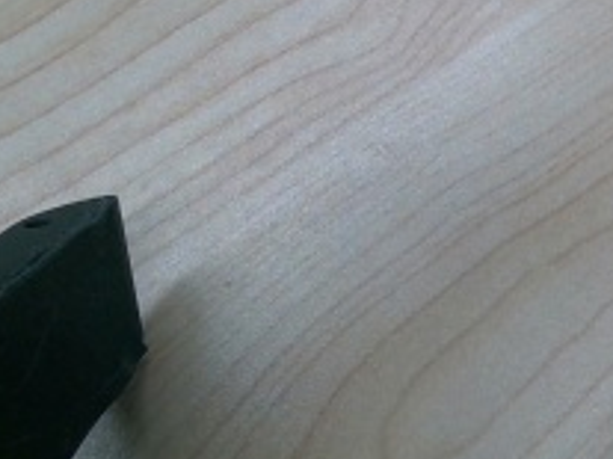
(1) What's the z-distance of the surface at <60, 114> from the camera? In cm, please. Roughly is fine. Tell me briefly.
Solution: 13 cm, roughly.
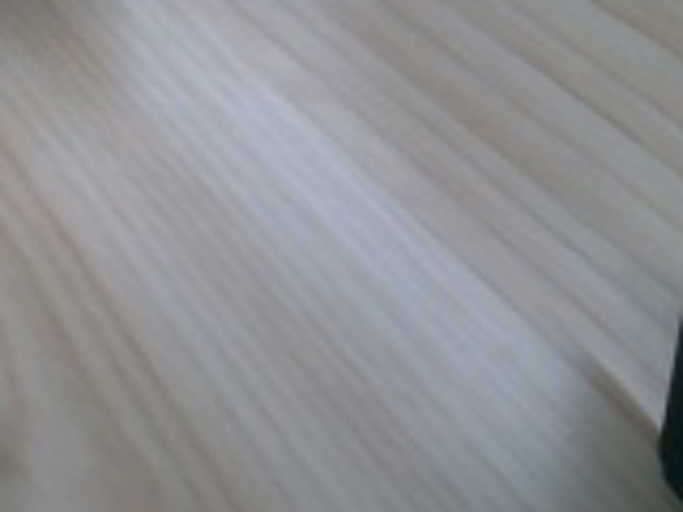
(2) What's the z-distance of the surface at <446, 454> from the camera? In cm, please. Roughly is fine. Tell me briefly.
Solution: 11 cm, roughly.
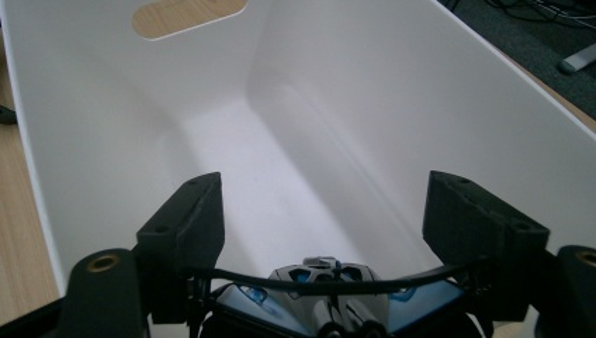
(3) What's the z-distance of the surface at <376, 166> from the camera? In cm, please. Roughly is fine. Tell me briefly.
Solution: 26 cm, roughly.
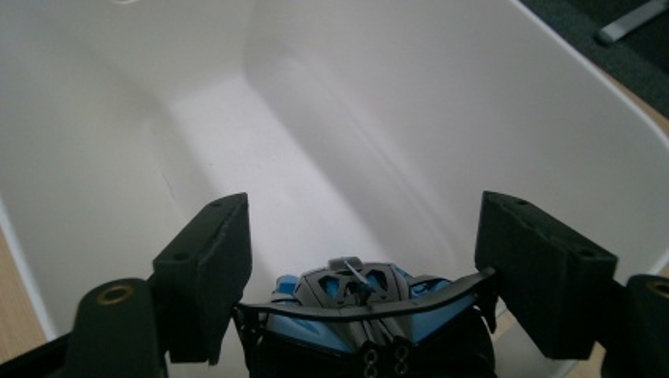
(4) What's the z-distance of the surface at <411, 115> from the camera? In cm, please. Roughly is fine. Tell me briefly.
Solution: 22 cm, roughly.
